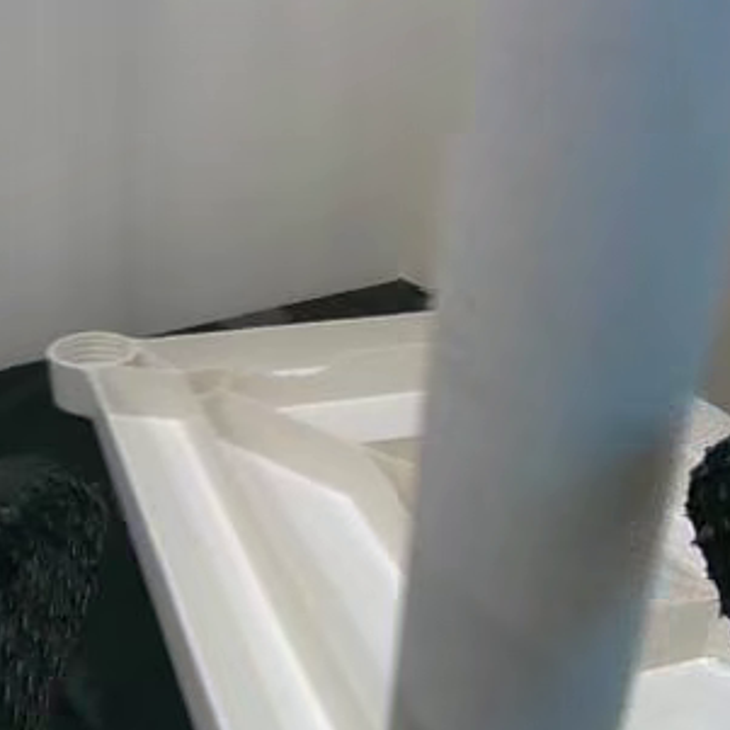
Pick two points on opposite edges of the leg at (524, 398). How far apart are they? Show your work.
Real size ≈ 2.7 cm
Endpoints: (428, 388), (687, 415)
Apparent size = √((687 − 428)² + (415 − 388)²) = 260 px
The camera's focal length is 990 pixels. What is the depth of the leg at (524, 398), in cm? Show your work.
Depth = focal length × real size ÷ apparent size = 990 × 2.7 ÷ 260 = 10.3 cm
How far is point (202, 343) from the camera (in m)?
0.646
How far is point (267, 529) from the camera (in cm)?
49.4
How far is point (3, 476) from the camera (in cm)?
9.0
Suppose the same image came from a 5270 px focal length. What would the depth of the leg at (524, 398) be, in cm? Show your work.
Depth = focal length × real size ÷ apparent size = 5270 × 2.7 ÷ 260 = 54.7 cm
